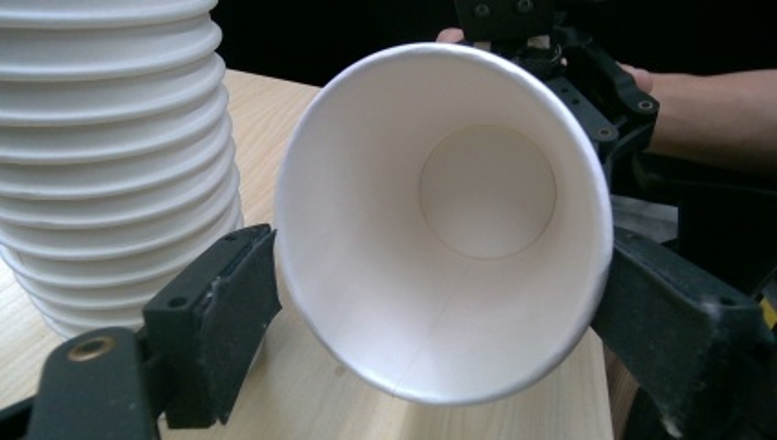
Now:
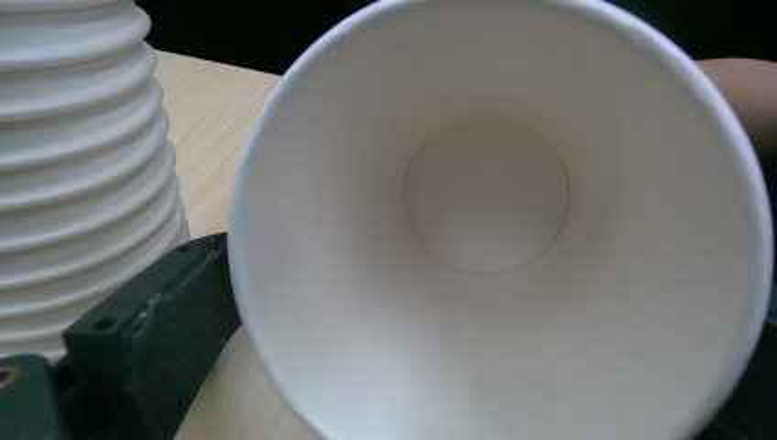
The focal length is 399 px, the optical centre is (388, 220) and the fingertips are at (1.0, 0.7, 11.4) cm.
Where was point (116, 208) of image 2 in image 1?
[184, 196]
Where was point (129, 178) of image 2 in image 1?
[198, 171]
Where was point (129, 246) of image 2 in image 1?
[192, 230]
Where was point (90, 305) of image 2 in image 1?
[161, 284]
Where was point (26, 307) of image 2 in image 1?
[110, 281]
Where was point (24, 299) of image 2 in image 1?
[103, 272]
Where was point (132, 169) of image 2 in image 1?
[202, 164]
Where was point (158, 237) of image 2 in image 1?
[219, 225]
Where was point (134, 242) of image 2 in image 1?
[197, 227]
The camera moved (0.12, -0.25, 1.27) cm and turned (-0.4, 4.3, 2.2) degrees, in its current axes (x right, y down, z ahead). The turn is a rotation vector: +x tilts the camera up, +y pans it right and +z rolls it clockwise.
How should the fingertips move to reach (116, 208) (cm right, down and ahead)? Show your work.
In image 1: (184, 196)
Lens distortion: small
Corrected for the turn = (184, 196) rotated by (0.4, -4.3, -2.2) degrees = (144, 201)
Shift in x = 144 - 116 = 28 px
Pixels from centre = 144 - 388 = -244 px
Depth = (focal length * move right - pixels from centre * move ahead) / shift = (399 * 0.12 - (-244) * 1.27) / 28 = (47.88 - (-309.88)) / 28 = 357.76 / 28 = 12.8 cm
Right of the camera = (x - centre x) * depth / focal length = (116 - 388) * 12.8 / 399 = -8.7 cm
Down from the camera = (y - centre y) * depth / focal length = (208 - 220) * 12.8 / 399 = -0.4 cm
From the fingertips = (right, down, depth) - fingertips = (-8.7, -0.4, 12.8) - (1.0, 0.7, 11.4) = (-9.7, -1.1, 1.4) cm
Would closing now pinch that exact spot? no
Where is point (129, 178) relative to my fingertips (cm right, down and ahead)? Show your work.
In image 1: (198, 171)
Lens distortion: small
Corrected for the turn = (198, 171) rotated by (0.4, -4.3, -2.2) degrees = (158, 174)
Shift in x = 158 - 129 = 29 px
Pixels from centre = 158 - 388 = -230 px
Depth = (focal length * move right - pixels from centre * move ahead) / shift = (399 * 0.12 - (-230) * 1.27) / 29 = (47.88 - (-292.1)) / 29 = 339.98 / 29 = 11.7 cm
Right of the camera = (x - centre x) * depth / focal length = (129 - 388) * 11.7 / 399 = -7.6 cm
Down from the camera = (y - centre y) * depth / focal length = (178 - 220) * 11.7 / 399 = -1.2 cm
From the fingertips = (right, down, depth) - fingertips = (-7.6, -1.2, 11.7) - (1.0, 0.7, 11.4) = (-8.6, -1.9, 0.3) cm
Would closing now pinch that exact spot? no
